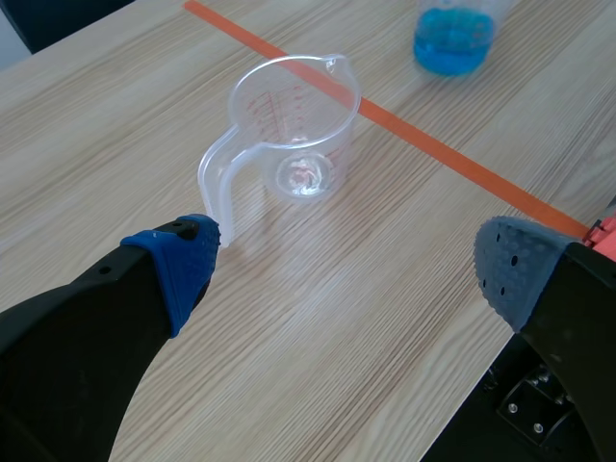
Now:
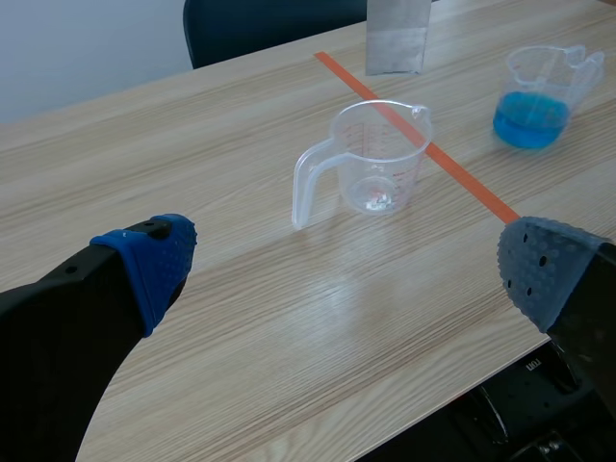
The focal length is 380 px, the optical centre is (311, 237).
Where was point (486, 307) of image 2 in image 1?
[466, 282]
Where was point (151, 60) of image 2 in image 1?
out of view
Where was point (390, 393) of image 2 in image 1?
[391, 423]
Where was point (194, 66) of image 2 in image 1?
[32, 51]
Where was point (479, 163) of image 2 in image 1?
[412, 104]
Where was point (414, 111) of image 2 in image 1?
[328, 64]
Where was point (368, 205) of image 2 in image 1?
[300, 191]
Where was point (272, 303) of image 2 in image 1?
[222, 353]
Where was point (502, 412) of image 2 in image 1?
hidden
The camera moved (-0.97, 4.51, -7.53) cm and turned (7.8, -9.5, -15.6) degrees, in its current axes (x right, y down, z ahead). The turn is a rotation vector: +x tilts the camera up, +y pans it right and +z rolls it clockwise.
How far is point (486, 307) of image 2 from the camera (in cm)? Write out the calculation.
In image 1: (466, 282)
Lens distortion: small
With the camera's turn undone = (466, 282) rotated by (-7.8, 9.5, 15.6) degrees = (524, 396)
Shift in y = 396 − 307 = 89 px
Pixels from centre = 396 − 237 = 159 px
Depth = (focal length × move down − pixels from centre × move ahead) ÷ shift = (380 × 4.51 − 159 × (-7.53)) ÷ 89 = (1713.8 − (-1197.27)) ÷ 89 = 2911.07 ÷ 89 = 32.7 cm
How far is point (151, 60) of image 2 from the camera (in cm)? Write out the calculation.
In image 1: out of view, so can't triangulate
Estimated depth ≈ 71.9 cm
